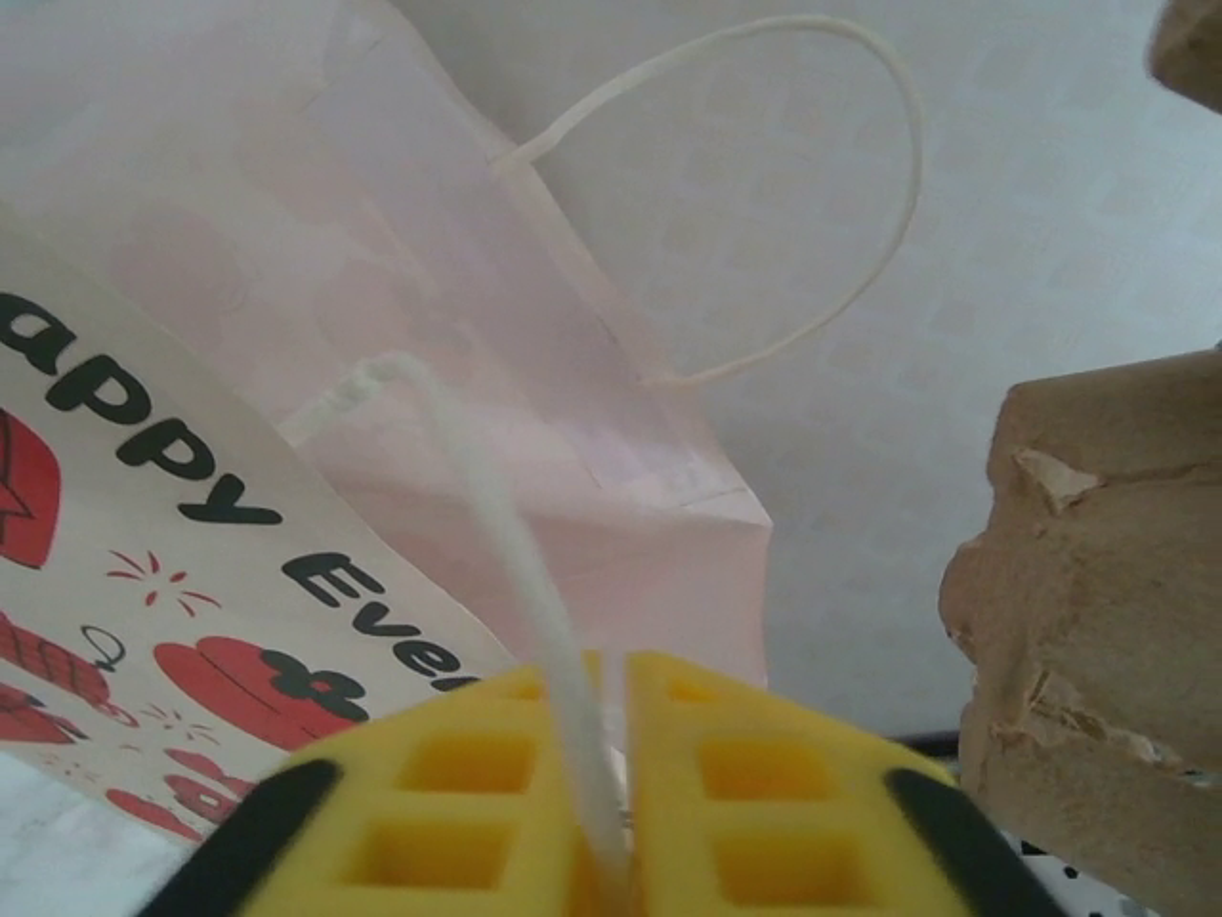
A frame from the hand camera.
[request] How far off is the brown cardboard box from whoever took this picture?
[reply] 10.4 centimetres.
